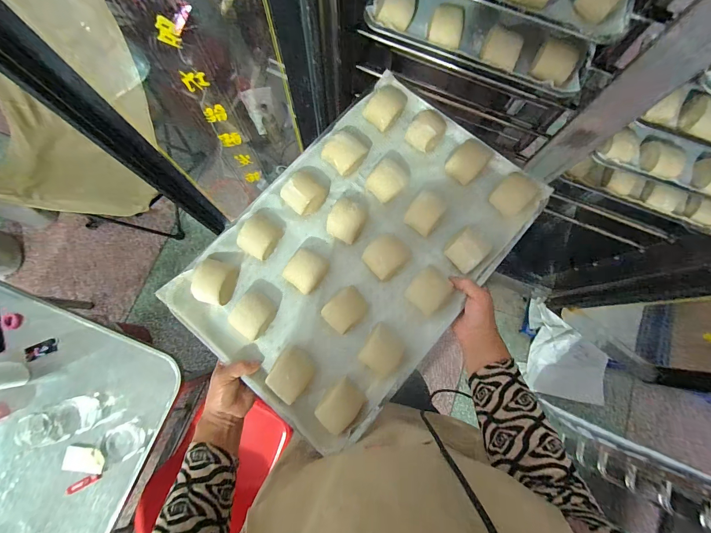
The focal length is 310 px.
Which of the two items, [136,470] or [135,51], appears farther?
[135,51]

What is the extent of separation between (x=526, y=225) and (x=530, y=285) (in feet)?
3.266

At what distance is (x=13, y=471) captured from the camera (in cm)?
81.2

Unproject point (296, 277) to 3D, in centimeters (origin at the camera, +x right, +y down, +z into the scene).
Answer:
(-9.8, 1.9, 52.2)

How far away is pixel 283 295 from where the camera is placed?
0.536 metres

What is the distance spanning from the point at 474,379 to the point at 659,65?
487 millimetres

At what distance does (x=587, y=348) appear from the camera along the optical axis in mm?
1379

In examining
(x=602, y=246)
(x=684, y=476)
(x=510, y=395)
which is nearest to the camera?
(x=510, y=395)

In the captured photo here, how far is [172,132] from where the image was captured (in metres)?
1.361

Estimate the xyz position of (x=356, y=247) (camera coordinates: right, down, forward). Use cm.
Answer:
(0.1, -3.3, 55.0)

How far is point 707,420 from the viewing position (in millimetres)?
1387

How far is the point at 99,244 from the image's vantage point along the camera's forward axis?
1425mm

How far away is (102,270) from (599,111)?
1813 millimetres

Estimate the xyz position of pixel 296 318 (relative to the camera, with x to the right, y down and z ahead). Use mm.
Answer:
(-99, 88, 528)

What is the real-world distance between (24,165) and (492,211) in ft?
5.302

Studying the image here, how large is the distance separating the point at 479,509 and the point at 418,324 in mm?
311

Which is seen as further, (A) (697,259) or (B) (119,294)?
(B) (119,294)

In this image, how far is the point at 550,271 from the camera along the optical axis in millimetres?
1308

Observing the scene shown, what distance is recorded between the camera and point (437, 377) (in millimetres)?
1387

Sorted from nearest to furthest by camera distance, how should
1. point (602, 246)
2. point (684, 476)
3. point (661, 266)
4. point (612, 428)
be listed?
point (684, 476), point (661, 266), point (602, 246), point (612, 428)

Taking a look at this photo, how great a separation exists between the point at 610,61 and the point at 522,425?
62.2 centimetres

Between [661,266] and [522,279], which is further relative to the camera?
[522,279]

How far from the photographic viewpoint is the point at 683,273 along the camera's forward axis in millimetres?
865
